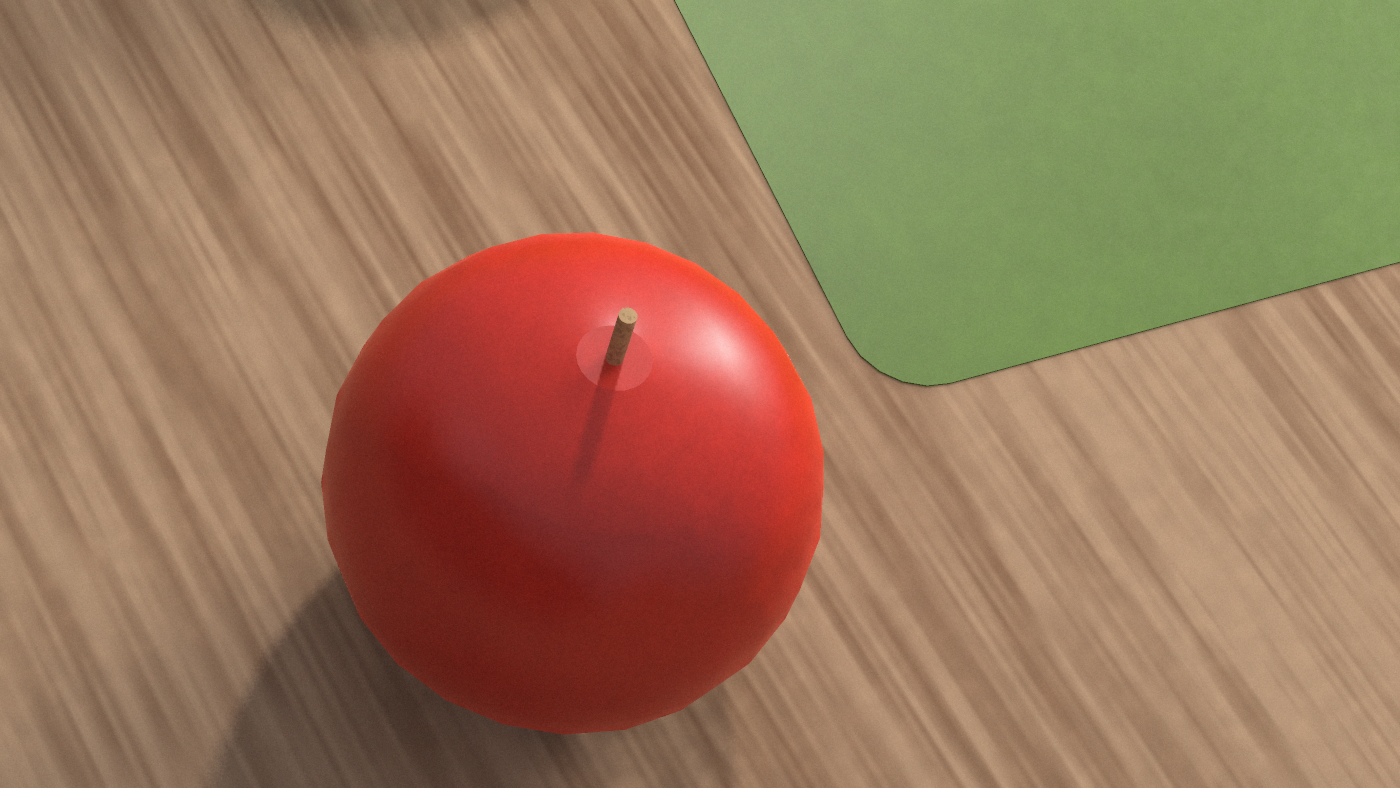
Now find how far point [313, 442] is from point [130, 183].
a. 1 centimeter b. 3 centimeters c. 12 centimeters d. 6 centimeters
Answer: d
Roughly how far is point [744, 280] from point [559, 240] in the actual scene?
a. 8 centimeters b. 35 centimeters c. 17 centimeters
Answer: a
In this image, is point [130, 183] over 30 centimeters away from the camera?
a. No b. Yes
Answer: b
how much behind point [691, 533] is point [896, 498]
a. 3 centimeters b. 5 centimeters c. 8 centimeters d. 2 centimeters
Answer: c
